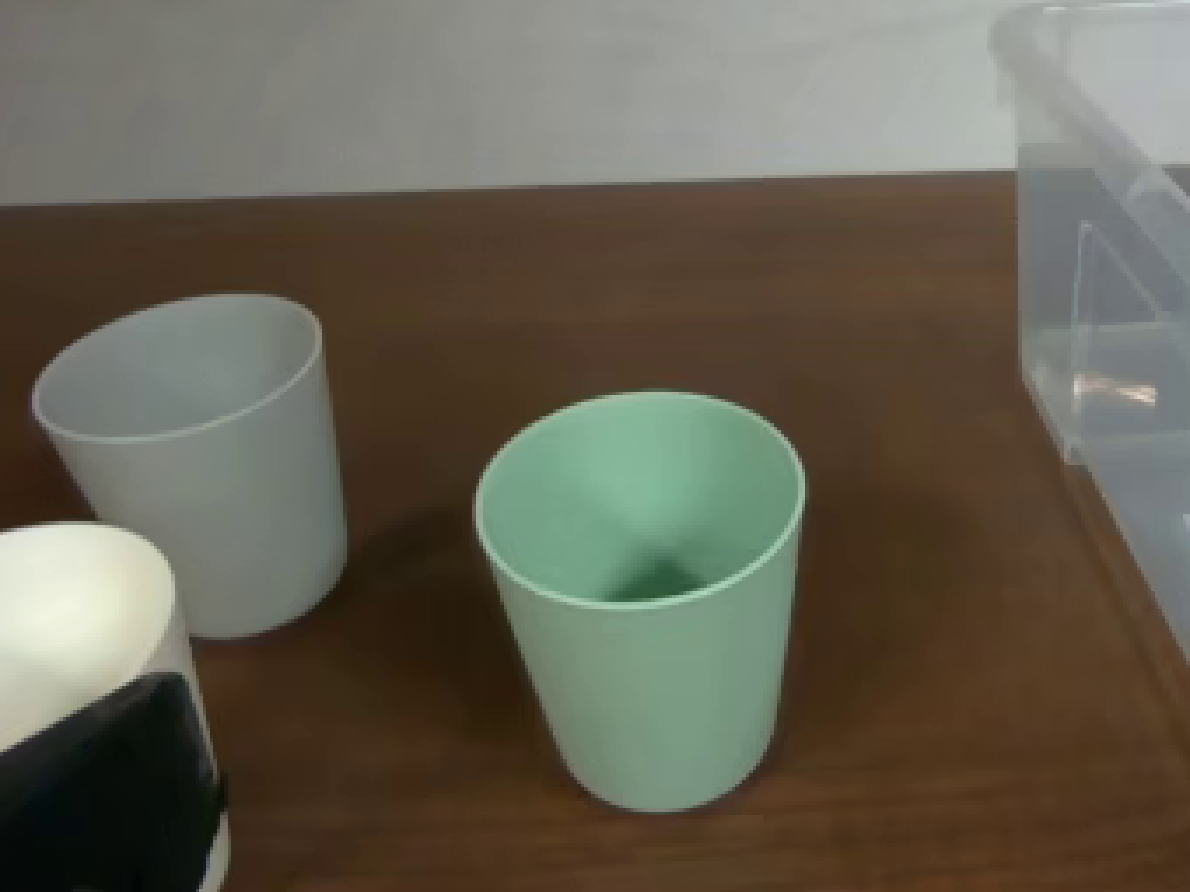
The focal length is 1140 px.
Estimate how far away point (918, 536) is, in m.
0.371
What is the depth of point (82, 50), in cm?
59.6
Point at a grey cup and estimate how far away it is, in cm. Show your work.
Location: (120, 397)
Opposite edges: (168, 306), (215, 635)
Size in pixels = sqrt((215 - 168)**2 + (635 - 306)**2) = 332 px
Real size ~ 10.0 cm
Depth = focal length * real size / size in pixels = 1140 * 10.0 / 332 = 34.3 cm
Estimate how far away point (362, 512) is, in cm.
39.2
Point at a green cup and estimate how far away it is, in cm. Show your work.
Location: (642, 487)
Opposite edges: (640, 393), (640, 809)
Size in pixels = 809 - 393 = 416 px
Real size ~ 10.3 cm
Depth = focal length * real size / size in pixels = 1140 * 10.3 / 416 = 28.2 cm
